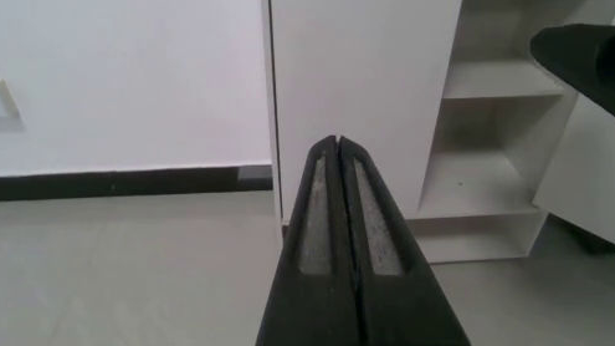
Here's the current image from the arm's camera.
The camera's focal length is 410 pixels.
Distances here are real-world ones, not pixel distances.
The estimated distance from pixel (589, 265) to pixel (377, 26) is 79 centimetres.
Straight-line distance, pixel (82, 130) to pixel (285, 71): 60 centimetres.
Ranking pixel (377, 26) and pixel (149, 98) by depth, the farther comes out as pixel (149, 98).
In this image, the depth of pixel (285, 71) is roughly 59 centimetres.
From the lens, pixel (82, 130) is about 93 centimetres away.
Along the camera's viewing axis, pixel (589, 265) is 93 centimetres out.
